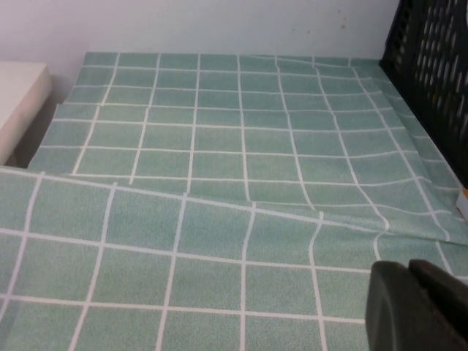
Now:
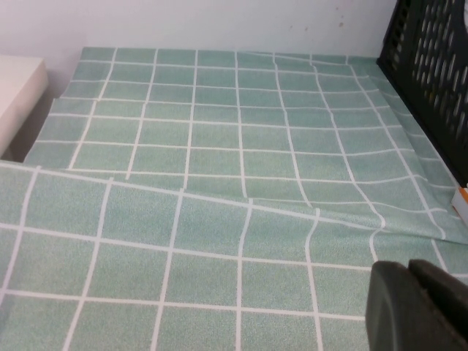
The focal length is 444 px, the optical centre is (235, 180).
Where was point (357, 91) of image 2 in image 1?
[360, 93]
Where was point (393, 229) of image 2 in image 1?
[397, 231]
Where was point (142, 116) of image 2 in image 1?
[146, 121]
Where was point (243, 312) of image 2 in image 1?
[247, 316]
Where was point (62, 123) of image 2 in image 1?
[66, 129]
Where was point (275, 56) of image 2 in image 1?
[277, 59]
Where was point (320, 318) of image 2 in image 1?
[324, 321]
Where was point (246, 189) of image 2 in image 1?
[249, 193]
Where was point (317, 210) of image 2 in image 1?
[321, 213]
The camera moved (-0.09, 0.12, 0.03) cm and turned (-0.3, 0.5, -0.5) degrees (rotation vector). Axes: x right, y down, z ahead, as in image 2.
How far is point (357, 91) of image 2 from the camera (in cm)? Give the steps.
In image 1: (360, 93)
Lens distortion: small
With the camera's turn undone = (360, 93) rotated by (0.3, -0.5, 0.5) degrees = (357, 92)
Shift in y = 92 - 91 = 1 px, too small to triangulate
Depth by eye: about 52.3 cm
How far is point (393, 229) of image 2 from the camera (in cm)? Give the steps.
In image 1: (397, 231)
Lens distortion: small
With the camera's turn undone = (397, 231) rotated by (0.3, -0.5, 0.5) degrees = (392, 230)
Shift in x = 392 - 393 = -1 px, too small to triangulate
Depth by eye: about 33.3 cm
